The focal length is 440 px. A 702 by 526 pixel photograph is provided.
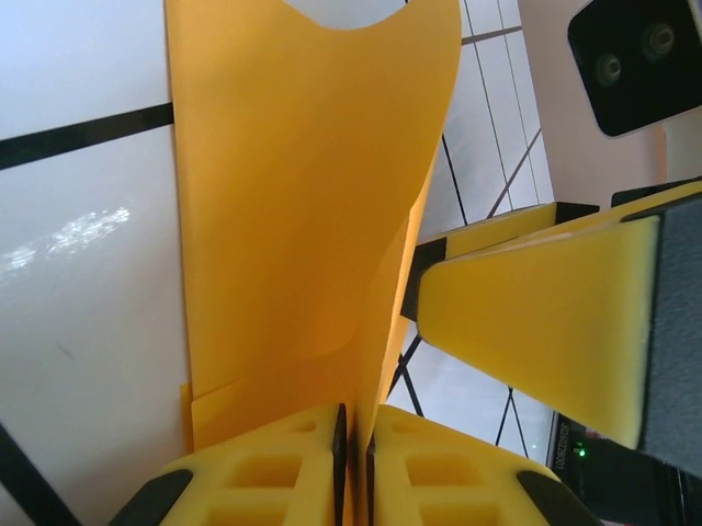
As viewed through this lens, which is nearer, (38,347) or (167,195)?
(38,347)

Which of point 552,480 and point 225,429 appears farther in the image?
point 225,429

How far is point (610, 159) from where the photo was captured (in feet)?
1.67

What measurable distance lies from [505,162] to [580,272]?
0.27 m

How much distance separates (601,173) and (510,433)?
0.40m

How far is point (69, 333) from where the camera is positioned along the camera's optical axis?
0.07 m

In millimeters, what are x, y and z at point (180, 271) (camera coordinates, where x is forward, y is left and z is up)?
(86, 33, -1)

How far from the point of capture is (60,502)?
6.5cm

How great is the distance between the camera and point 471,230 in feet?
0.44

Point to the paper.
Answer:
[307,197]

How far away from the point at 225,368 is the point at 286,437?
0.080 feet

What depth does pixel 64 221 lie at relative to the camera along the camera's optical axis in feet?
0.23

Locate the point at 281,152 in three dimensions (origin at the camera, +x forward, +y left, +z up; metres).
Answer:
(0.109, 0.017, 0.028)

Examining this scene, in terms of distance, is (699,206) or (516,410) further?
(516,410)

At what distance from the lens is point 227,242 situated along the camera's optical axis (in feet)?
0.31

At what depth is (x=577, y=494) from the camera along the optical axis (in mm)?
335

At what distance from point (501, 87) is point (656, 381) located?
308mm

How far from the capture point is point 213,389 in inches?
3.48
